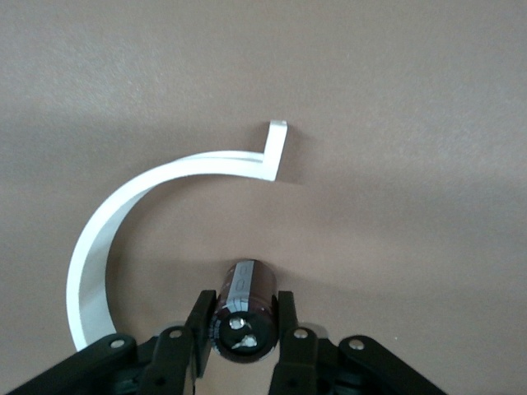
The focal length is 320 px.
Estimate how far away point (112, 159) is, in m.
0.17
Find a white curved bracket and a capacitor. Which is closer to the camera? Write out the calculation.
White curved bracket: at (86, 302), depth ≈ 16.3 cm
Capacitor: at (244, 322), depth ≈ 13.2 cm
Depths: 13.2 < 16.3
Answer: capacitor
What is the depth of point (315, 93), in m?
0.16
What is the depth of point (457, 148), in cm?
16.0
